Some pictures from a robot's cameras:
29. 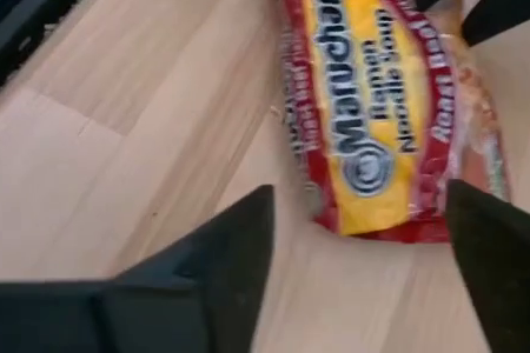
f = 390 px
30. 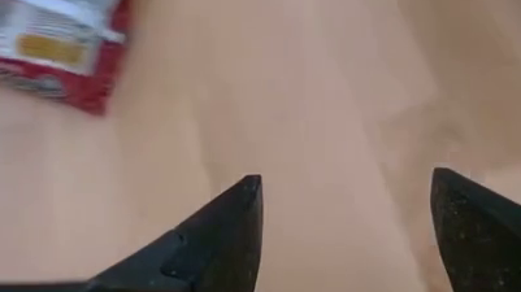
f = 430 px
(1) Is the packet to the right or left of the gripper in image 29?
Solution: right
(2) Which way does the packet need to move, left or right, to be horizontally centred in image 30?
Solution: right
